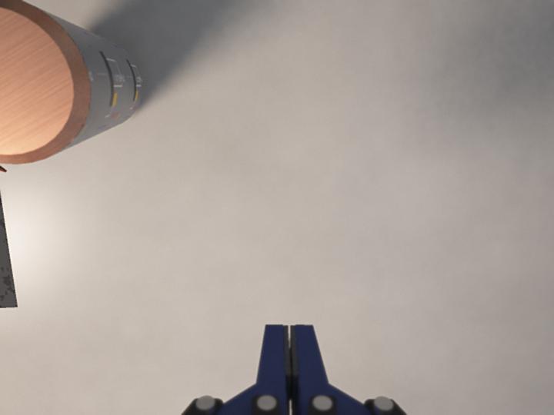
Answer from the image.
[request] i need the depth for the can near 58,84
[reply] Roughly 13.5 cm
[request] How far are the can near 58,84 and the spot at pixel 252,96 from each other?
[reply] Roughly 15.5 cm
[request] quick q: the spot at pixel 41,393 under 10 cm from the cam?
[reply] No
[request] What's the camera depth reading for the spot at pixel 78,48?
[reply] Roughly 13.7 cm
